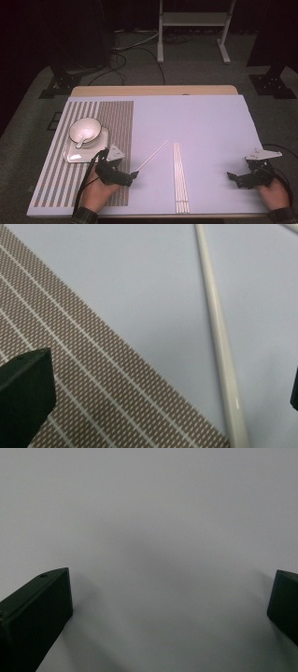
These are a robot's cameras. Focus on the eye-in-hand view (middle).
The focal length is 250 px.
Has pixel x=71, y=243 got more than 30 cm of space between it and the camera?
nope
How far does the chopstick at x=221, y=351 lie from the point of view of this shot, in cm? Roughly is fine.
About 13 cm.
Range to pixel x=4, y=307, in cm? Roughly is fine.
Maybe 14 cm.
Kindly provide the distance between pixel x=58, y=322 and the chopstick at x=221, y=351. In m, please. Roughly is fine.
The distance is about 0.09 m.
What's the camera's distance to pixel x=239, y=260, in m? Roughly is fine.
Around 0.16 m.
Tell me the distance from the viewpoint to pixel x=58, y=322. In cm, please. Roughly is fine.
Pixel x=58, y=322 sits about 14 cm away.
